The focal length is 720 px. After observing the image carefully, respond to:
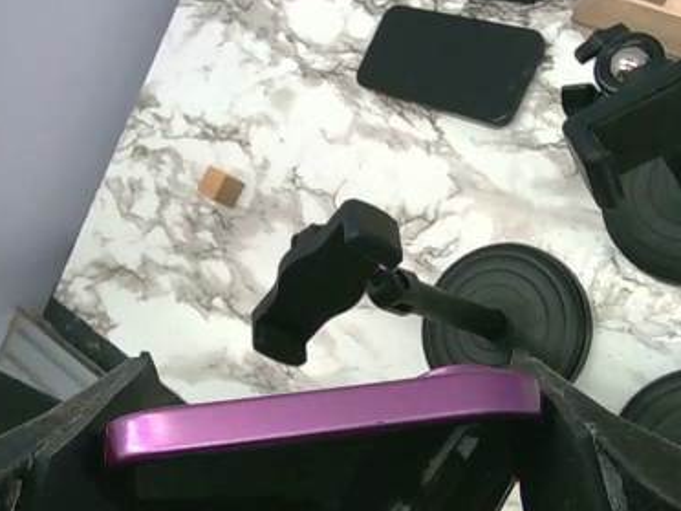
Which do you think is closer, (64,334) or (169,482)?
(169,482)

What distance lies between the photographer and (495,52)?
0.512 metres

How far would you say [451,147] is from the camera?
0.523 meters

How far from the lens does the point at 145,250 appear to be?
0.696m

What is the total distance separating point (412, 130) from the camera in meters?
0.546

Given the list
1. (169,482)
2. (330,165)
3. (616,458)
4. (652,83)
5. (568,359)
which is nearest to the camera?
(616,458)

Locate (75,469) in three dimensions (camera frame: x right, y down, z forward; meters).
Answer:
(-0.039, 0.031, 0.105)

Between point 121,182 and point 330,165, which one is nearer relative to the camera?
point 330,165

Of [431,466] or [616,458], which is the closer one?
[616,458]

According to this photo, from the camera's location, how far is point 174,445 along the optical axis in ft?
0.343

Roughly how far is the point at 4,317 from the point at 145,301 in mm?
213

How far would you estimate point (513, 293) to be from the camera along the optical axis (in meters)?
0.451

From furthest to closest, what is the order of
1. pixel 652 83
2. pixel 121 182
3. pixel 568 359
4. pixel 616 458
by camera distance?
pixel 121 182, pixel 568 359, pixel 652 83, pixel 616 458

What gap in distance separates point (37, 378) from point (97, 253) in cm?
14.7

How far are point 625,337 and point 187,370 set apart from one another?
1.209 ft

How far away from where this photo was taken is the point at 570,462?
10.2cm

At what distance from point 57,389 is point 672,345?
0.581m

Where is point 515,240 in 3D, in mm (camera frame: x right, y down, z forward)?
(117, -10, 478)

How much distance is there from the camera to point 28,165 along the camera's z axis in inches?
29.42

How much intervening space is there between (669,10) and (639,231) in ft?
0.444

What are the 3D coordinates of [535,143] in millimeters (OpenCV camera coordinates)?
(132, -75, 485)

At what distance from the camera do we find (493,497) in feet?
0.447

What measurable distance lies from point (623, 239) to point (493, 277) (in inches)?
3.29
